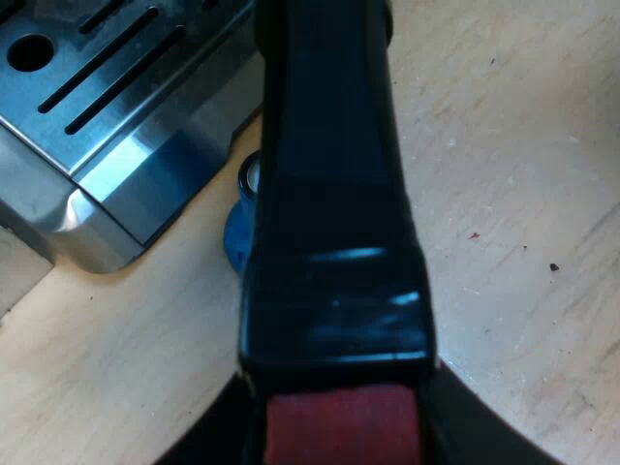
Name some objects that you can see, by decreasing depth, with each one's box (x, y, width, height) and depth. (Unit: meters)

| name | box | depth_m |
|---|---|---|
| blue round object | [224, 152, 35, 121] | 0.263 |
| silver espresso machine | [0, 0, 264, 273] | 0.238 |

